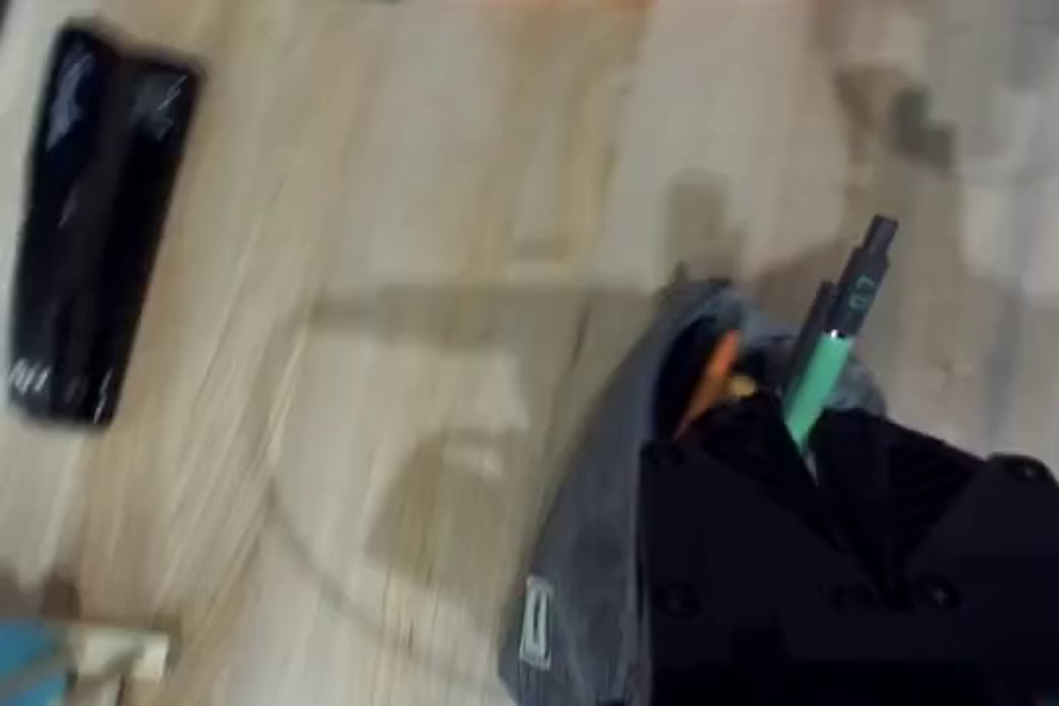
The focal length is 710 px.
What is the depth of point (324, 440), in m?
0.365
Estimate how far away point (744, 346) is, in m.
0.360
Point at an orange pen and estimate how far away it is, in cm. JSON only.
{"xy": [710, 373], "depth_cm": 35.0}
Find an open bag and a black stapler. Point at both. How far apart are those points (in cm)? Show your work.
Open bag: pixel (597, 530), depth ≈ 30.2 cm
Black stapler: pixel (97, 222), depth ≈ 32.5 cm
Gap across the image ≈ 26.5 cm
Depth gap = 32.5 - 30.2 = 2.3 cm
Total distance = √(gap across the image² + depth gap²) = √(26.5² + 2.3²) = 26.6 cm
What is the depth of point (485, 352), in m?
0.377
